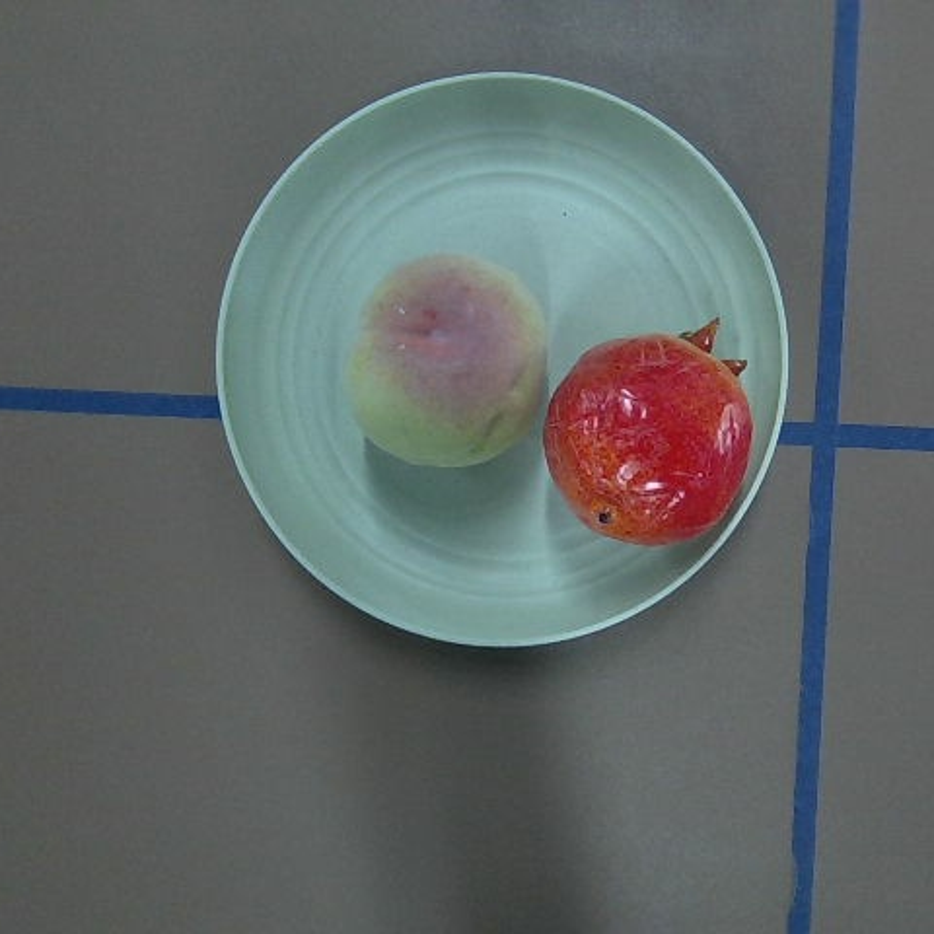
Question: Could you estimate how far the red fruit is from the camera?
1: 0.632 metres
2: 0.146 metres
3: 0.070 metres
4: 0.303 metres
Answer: 4

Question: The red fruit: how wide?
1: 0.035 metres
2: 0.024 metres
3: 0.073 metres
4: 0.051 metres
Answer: 3

